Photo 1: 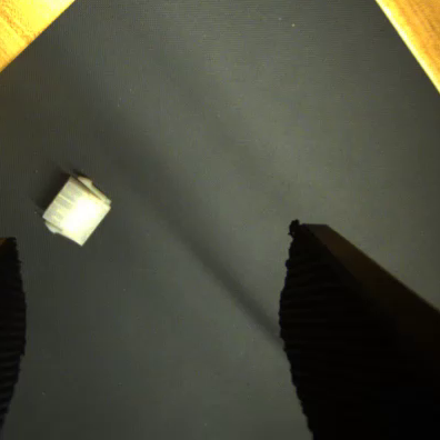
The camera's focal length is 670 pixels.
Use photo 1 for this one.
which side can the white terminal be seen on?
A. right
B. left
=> B
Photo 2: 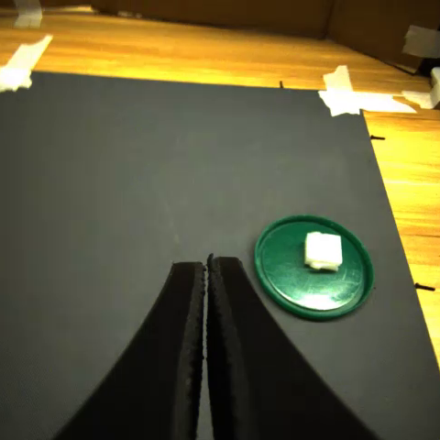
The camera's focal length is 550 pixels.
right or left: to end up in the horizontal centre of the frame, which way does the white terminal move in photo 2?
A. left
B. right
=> A
